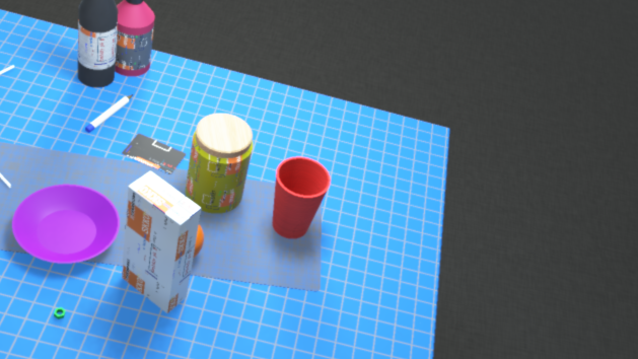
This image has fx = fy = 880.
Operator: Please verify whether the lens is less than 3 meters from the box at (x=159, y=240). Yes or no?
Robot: yes
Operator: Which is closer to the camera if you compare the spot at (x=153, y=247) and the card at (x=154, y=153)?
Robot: spot at (x=153, y=247)
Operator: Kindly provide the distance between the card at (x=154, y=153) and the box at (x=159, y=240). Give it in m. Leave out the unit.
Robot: 0.31
